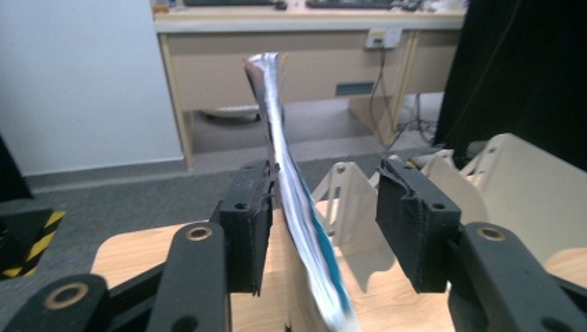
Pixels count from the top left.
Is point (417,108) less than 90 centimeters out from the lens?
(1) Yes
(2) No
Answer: (2) No
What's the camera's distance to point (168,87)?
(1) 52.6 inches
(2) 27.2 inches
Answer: (1) 52.6 inches
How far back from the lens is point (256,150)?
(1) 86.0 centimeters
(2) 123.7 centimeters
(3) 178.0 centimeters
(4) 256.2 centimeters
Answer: (3) 178.0 centimeters
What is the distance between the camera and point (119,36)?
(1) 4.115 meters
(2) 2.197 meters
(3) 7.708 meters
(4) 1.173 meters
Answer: (4) 1.173 meters
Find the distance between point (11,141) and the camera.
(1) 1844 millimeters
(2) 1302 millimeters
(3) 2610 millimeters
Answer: (2) 1302 millimeters
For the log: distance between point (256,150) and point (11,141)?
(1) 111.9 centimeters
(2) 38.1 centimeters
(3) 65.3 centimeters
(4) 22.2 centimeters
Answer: (1) 111.9 centimeters
